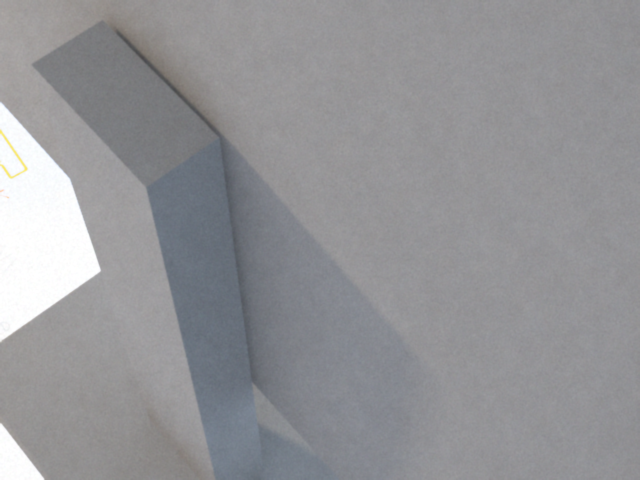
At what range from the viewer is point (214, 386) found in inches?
18.11

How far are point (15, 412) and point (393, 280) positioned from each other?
0.336 metres

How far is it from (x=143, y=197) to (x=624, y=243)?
0.166m

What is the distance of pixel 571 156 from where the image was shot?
205 millimetres

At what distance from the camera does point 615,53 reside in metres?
0.179

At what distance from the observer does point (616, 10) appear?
173mm

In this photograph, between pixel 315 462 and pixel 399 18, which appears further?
pixel 315 462

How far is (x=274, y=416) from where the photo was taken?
586mm

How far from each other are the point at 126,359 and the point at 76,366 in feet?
0.080

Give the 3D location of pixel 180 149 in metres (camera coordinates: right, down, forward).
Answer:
(-0.038, -0.025, 0.337)

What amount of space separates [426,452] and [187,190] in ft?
0.342

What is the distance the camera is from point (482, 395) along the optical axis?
301mm

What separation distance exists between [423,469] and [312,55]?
0.161 meters

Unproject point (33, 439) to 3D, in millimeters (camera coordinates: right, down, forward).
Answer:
(-135, 94, 581)

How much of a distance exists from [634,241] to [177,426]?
35.4cm

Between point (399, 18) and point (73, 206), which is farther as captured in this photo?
point (73, 206)

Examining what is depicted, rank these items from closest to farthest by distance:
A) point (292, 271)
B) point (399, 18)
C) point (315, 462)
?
point (399, 18)
point (292, 271)
point (315, 462)

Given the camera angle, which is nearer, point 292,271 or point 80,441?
point 292,271

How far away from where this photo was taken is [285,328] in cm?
40.5

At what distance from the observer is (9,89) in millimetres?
528

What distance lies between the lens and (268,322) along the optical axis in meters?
0.418

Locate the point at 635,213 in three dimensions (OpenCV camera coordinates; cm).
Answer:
(5.1, -0.4, 20.0)

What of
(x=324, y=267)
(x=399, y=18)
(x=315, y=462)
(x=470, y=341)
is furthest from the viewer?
(x=315, y=462)
